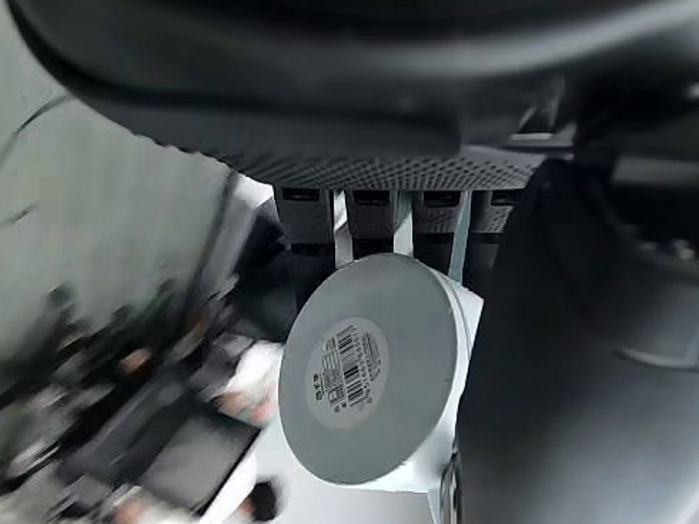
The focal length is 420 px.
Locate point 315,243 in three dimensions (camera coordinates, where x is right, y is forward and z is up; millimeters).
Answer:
(-10, 135, 5)

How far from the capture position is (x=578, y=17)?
39 mm

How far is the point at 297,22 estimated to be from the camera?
0.044m

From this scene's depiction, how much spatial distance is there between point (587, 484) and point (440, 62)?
0.170 feet

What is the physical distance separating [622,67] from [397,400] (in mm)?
79

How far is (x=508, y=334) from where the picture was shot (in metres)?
0.053

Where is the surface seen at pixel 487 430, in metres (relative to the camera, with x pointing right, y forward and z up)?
(0.020, 0.057, -0.024)

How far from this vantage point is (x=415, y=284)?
0.354ft

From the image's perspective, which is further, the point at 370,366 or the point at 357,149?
the point at 370,366

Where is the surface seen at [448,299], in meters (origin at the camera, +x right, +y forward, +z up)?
(0.023, 0.099, -0.009)

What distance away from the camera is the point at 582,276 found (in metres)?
0.043

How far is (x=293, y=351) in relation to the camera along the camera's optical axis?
0.438 ft

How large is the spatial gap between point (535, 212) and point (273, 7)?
0.034m

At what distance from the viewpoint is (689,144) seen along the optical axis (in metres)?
0.042

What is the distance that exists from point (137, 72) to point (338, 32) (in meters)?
0.023

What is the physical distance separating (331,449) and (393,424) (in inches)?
0.82

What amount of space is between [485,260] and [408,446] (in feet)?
0.235

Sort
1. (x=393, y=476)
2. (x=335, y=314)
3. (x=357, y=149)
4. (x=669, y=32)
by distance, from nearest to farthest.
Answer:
1. (x=669, y=32)
2. (x=357, y=149)
3. (x=393, y=476)
4. (x=335, y=314)

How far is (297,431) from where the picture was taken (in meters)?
0.120

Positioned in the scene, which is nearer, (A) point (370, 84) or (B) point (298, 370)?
(A) point (370, 84)

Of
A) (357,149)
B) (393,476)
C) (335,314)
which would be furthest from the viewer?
(335,314)

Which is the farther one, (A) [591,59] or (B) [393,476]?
(B) [393,476]

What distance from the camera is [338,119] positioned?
0.174 ft
